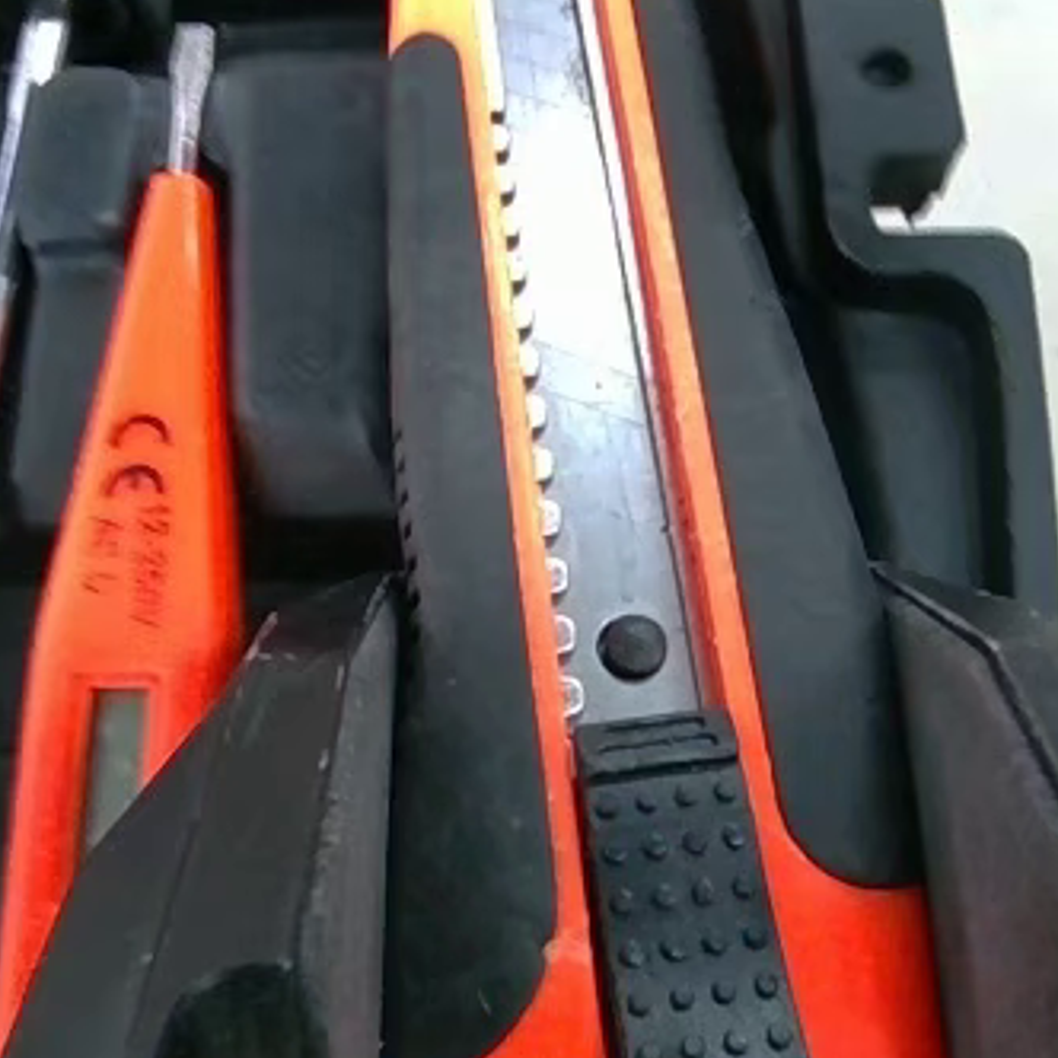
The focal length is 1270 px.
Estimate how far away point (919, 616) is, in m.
0.09
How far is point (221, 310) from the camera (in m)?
0.11
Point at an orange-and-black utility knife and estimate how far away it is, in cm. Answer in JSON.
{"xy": [552, 390], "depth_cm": 10.8}
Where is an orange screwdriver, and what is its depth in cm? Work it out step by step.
Pixel: (116, 581)
Endpoints: (56, 547), (241, 593)
Size in pixels = √((241 − 56)² + (593 − 547)²) = 191 px
True size ≈ 1.5 cm
Distance = focal length × true size ÷ size in pixels = 1270 × 1.5 ÷ 191 = 10.0 cm
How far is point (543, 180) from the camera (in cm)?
11.2
